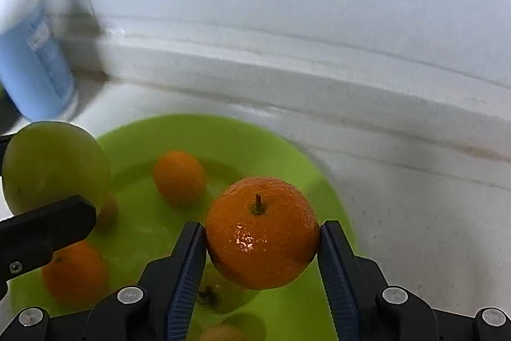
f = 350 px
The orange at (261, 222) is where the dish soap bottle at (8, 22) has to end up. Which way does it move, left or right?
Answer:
Right
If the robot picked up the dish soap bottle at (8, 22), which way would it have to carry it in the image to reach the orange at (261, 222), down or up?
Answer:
Down
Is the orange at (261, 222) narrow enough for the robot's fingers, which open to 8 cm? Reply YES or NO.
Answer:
YES
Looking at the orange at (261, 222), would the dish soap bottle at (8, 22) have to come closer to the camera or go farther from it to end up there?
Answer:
Closer
